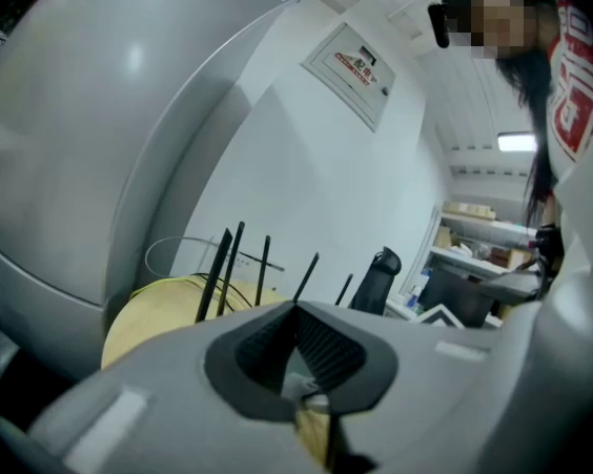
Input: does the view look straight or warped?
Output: it looks warped, with a strong fisheye curve to the room.
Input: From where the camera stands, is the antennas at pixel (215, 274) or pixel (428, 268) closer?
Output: the antennas at pixel (215, 274)
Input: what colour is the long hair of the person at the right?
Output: black
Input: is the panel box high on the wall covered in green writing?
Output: no, the writing is red
